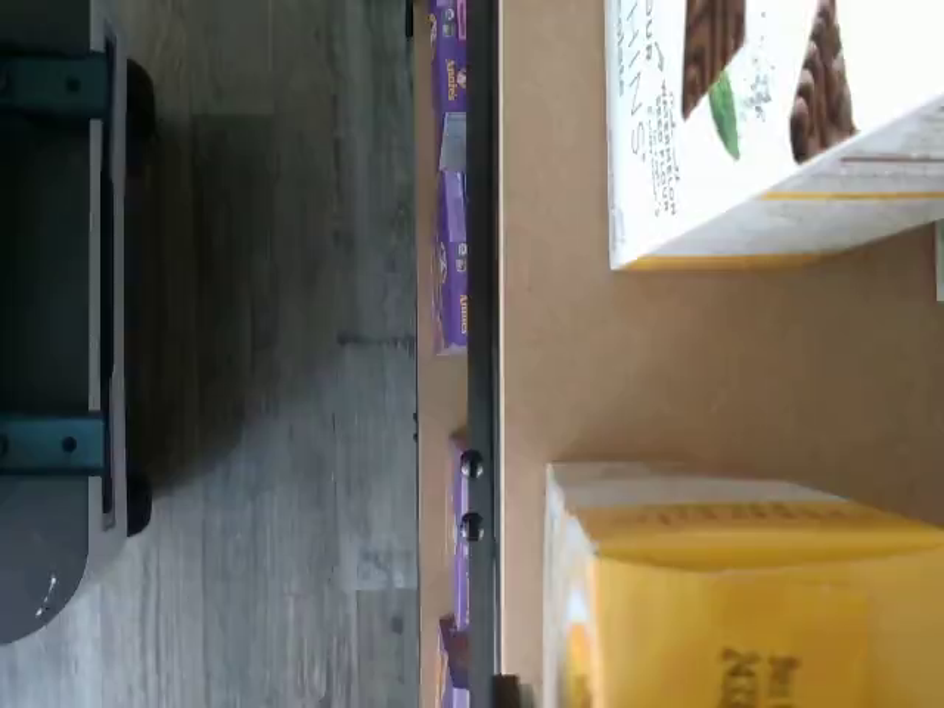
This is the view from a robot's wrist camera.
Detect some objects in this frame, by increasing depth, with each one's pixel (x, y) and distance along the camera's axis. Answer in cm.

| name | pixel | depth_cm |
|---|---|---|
| gray cart | [75, 115] | 59.9 |
| purple box | [460, 484] | 69.5 |
| purple box | [453, 171] | 70.3 |
| purple box | [453, 668] | 73.5 |

